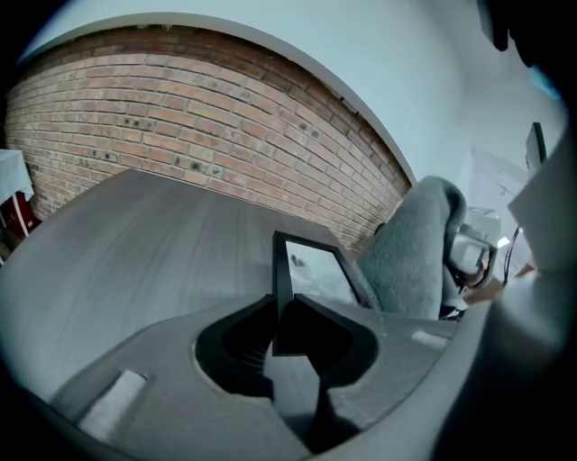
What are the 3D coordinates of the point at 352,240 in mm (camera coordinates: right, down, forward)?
(585, 106, 1155)

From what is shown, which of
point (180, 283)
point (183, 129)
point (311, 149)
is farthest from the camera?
point (311, 149)

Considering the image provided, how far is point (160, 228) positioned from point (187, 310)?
24.4 cm

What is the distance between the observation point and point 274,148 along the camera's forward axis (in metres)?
0.579

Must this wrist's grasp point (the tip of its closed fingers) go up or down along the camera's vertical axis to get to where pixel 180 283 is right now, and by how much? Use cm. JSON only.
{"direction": "down", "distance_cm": 5.5}

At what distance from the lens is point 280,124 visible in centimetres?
52.5

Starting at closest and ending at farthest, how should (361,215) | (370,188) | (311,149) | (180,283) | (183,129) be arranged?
1. (180,283)
2. (183,129)
3. (311,149)
4. (370,188)
5. (361,215)

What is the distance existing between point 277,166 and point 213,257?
0.513 metres

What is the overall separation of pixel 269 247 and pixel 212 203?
11.76 inches

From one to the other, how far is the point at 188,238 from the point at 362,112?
0.899 meters

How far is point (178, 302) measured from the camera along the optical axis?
7.56 inches

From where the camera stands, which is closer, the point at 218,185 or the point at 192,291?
the point at 192,291

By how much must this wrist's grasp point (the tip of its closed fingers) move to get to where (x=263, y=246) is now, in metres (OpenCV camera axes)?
(-0.086, 0.004, 0.339)

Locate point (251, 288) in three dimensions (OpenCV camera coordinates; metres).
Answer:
(-0.084, 0.139, 0.297)

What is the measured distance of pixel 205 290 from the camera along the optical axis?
0.240 meters

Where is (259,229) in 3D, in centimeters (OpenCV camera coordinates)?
(-10.8, 0.0, 52.2)

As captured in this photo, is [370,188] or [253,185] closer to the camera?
[253,185]

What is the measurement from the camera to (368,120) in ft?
1.756

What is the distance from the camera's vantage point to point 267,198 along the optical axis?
28.06 inches

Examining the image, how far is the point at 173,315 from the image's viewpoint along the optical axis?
0.169 meters

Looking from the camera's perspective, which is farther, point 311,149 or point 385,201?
point 385,201

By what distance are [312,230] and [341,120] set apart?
24.57 inches

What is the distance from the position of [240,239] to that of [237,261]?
93mm

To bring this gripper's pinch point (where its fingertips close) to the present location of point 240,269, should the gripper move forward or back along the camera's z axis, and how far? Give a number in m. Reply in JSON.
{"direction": "forward", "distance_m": 0.218}

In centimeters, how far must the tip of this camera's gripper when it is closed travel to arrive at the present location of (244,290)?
22.0

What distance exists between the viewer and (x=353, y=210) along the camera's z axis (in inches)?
37.45

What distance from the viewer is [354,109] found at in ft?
1.752
